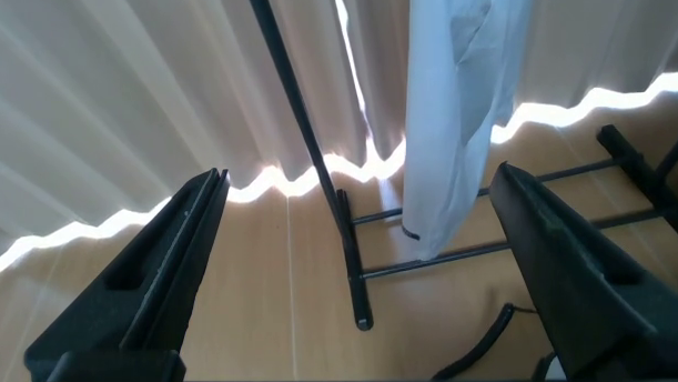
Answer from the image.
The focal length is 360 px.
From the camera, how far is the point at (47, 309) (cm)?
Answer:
105.6 centimeters
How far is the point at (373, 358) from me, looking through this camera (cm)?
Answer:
76.6 centimeters
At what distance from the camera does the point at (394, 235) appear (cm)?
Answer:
92.7 centimeters
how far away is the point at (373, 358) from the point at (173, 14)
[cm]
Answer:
79.6 centimeters
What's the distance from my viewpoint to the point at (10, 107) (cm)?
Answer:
76.1 centimeters
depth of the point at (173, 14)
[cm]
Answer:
66.5 centimeters
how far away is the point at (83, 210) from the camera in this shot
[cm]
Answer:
105.9 centimeters
